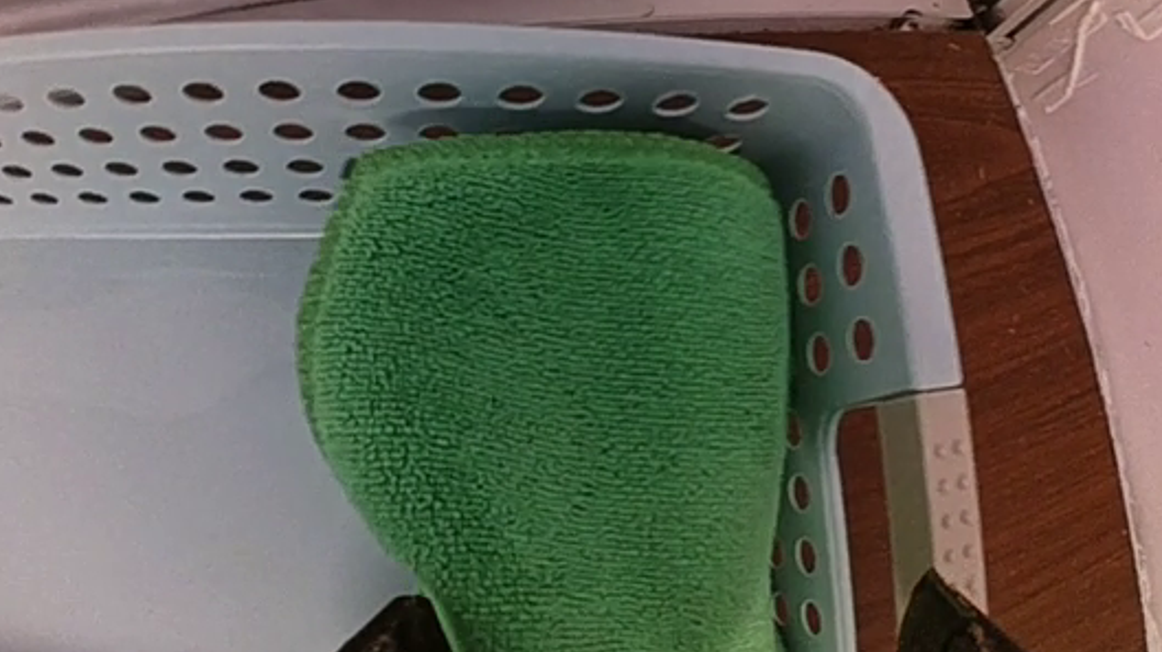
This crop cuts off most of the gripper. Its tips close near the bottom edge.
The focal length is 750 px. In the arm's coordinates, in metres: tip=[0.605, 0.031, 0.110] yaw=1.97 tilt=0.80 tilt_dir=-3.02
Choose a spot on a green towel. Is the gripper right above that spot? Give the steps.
Green towel: at (545, 317)
Going straight down, the gripper lands at: (645, 620)
Offset right in the image: about -0.017 m
Offset up in the image: about 0.050 m
Image right, in the arm's axes = (cos(yaw), sin(yaw)) = (cos(1.97), sin(1.97)) = (-0.389, 0.921)
Image up, in the arm's axes = (-sin(yaw), cos(yaw)) = (-0.921, -0.389)
Move = offset right * image right + offset up * image up = -0.017 * (-0.389, 0.921) + 0.050 * (-0.921, -0.389) = (-0.039, -0.035) m
New position = tip + move = (0.605, 0.031) + (-0.039, -0.035) = (0.566, -0.004) m
Length of the move = sqrt((-0.039)^2 + (-0.035)^2) = 0.052 m
Lined up (within 0.02 m)? 0.052 >= 0.02, so no
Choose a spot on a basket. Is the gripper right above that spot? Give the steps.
Basket: at (143, 181)
Going straight down, the gripper lands at: (645, 620)
Offset right in the image: about -0.109 m
Offset up in the image: about 0.082 m
Image right, in the arm's axes = (cos(yaw), sin(yaw)) = (cos(1.97), sin(1.97)) = (-0.389, 0.921)
Image up, in the arm's axes = (-sin(yaw), cos(yaw)) = (-0.921, -0.389)
Move = offset right * image right + offset up * image up = -0.109 * (-0.389, 0.921) + 0.082 * (-0.921, -0.389) = (-0.033, -0.132) m
New position = tip + move = (0.605, 0.031) + (-0.033, -0.132) = (0.572, -0.101) m
Length of the move = sqrt((-0.033)^2 + (-0.132)^2) = 0.136 m
Lined up (within 0.02 m)? 0.136 >= 0.02, so no
